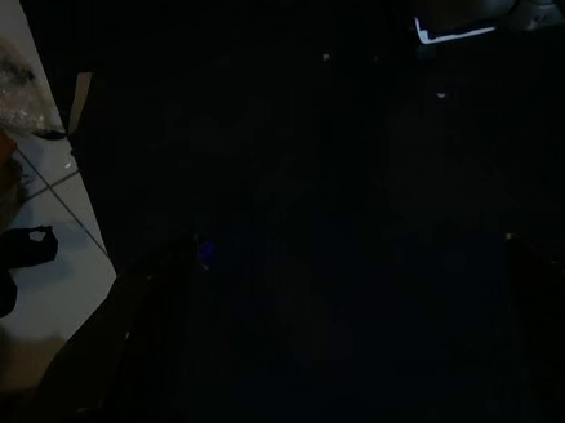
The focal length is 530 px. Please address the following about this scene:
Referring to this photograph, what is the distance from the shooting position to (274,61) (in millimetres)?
629

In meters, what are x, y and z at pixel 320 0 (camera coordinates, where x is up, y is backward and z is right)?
(0.243, -0.595, 0.044)

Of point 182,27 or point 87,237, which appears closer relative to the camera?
point 182,27

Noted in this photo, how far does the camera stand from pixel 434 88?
625mm

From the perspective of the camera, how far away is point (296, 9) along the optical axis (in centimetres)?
60.1

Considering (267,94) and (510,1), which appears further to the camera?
(267,94)

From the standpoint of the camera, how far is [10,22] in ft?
2.048

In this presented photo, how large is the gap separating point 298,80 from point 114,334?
588 mm

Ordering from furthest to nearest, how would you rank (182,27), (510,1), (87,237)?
(87,237), (182,27), (510,1)

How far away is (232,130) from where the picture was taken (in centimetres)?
67.3

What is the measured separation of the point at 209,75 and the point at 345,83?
0.164 m

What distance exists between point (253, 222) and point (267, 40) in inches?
9.66

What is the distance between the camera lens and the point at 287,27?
2.000ft

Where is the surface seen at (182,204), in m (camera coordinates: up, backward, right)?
(0.011, -0.730, -0.135)

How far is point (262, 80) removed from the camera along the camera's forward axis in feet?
2.100

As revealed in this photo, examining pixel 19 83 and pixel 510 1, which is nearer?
pixel 510 1

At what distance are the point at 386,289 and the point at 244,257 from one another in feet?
0.687

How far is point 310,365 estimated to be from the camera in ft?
2.793

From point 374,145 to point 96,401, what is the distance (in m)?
0.622

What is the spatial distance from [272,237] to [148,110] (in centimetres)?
23.5

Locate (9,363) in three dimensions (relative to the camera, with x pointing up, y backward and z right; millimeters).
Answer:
(-249, -914, -449)

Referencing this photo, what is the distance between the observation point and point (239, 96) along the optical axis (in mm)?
651

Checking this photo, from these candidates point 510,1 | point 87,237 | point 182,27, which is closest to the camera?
point 510,1
